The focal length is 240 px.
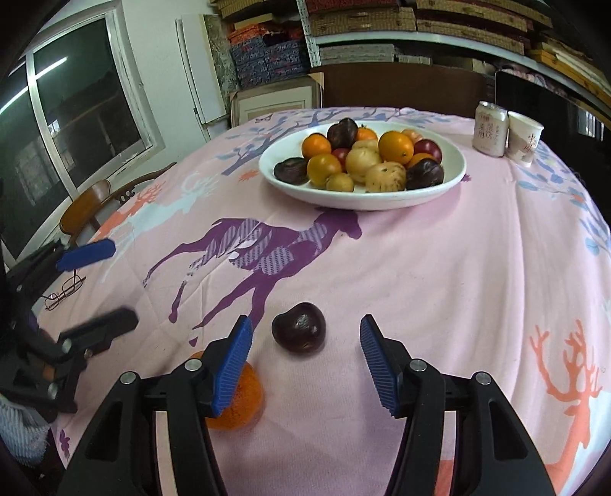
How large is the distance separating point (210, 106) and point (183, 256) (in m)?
1.466

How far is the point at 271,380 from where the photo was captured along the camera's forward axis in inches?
5.14

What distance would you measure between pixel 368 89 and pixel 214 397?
4.145 ft

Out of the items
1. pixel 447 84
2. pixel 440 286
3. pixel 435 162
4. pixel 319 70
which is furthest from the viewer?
pixel 319 70

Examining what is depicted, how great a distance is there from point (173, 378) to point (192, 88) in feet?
5.238

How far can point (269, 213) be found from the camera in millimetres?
249

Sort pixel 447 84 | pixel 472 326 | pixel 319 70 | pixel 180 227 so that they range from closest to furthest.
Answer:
pixel 472 326, pixel 180 227, pixel 447 84, pixel 319 70

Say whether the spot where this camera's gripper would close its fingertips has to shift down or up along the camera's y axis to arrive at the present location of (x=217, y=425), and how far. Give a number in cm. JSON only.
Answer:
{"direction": "down", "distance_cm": 5.2}

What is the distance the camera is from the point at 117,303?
0.197 metres

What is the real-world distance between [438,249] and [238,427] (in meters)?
0.196

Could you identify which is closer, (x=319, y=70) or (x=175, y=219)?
(x=175, y=219)

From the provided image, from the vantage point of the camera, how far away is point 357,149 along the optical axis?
22.5 centimetres

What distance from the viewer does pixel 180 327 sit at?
0.167 m

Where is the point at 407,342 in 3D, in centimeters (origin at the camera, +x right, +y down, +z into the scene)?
(6.2, 5.1, 13.0)

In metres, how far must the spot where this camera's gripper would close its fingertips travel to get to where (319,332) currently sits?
0.008

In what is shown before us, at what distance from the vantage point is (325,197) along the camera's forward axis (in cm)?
19.3

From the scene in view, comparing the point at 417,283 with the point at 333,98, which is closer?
the point at 417,283

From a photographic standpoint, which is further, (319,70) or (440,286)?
(319,70)

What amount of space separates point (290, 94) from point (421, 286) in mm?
1310

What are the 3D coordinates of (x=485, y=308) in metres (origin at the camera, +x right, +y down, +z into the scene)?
(0.126, 0.033, 0.129)

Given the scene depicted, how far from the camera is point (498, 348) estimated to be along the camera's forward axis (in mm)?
105

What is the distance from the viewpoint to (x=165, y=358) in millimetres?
147

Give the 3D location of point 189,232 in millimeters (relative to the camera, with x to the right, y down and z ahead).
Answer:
(-140, -33, 257)

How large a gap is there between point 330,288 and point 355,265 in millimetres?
28

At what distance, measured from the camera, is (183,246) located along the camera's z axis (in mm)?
241

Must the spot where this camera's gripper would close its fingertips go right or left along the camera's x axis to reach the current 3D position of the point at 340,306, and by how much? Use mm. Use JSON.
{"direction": "right", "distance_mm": 22}

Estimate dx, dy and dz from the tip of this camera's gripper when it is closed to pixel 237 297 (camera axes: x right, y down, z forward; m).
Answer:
(-0.055, -0.007, 0.050)
